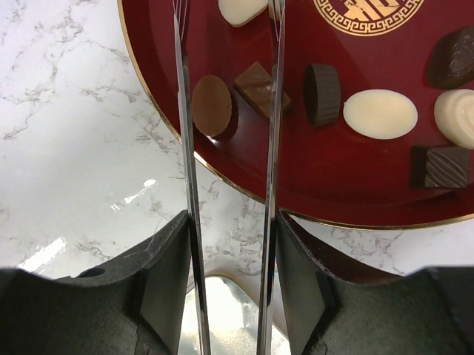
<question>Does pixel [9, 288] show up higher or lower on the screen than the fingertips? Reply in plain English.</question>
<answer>Pixel [9, 288] is lower in the image.</answer>
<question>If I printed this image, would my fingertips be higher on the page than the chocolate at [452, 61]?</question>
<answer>No.</answer>
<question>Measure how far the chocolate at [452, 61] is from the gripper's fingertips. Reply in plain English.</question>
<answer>The chocolate at [452, 61] lies roughly 15.0 cm from the fingertips.</answer>
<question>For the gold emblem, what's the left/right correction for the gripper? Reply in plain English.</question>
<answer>To be in line with the gold emblem, the fingertips should slide 7.8 cm right.</answer>
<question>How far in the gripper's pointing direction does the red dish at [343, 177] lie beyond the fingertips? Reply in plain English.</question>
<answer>Counting only the direction the gripper points, the red dish is ahead of the jaw tips by 3.6 cm.</answer>
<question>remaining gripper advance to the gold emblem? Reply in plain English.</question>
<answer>The approach depth from the fingertips to the gold emblem is about 10.9 cm.</answer>
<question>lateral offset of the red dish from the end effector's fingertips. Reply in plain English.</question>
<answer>The off-center distance of the red dish from the gripper centerline is 6.9 cm right.</answer>
